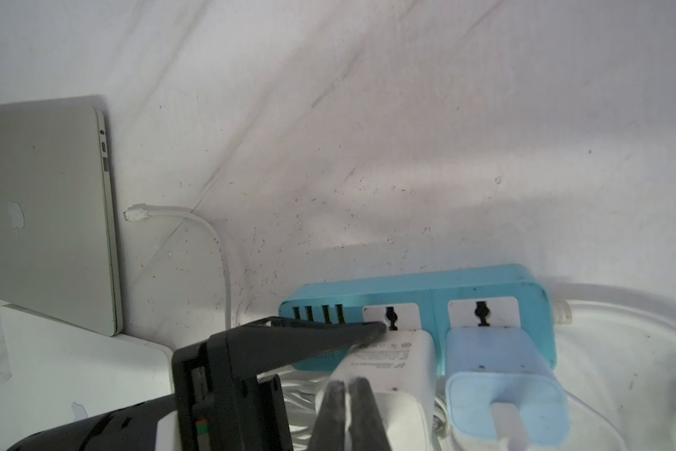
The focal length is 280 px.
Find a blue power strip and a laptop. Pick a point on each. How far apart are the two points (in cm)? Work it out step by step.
Blue power strip: pixel (330, 301), depth ≈ 16.3 cm
Laptop: pixel (36, 206), depth ≈ 30.1 cm
Gap in the image plane ≈ 33.7 cm
Depth gap = 30.1 − 16.3 = 13.8 cm
Total distance = √(gap in the image plane² + depth gap²) = √(33.7² + 13.8²) = 36.4 cm
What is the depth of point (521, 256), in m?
0.162
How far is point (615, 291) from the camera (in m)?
0.149
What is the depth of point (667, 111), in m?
0.133
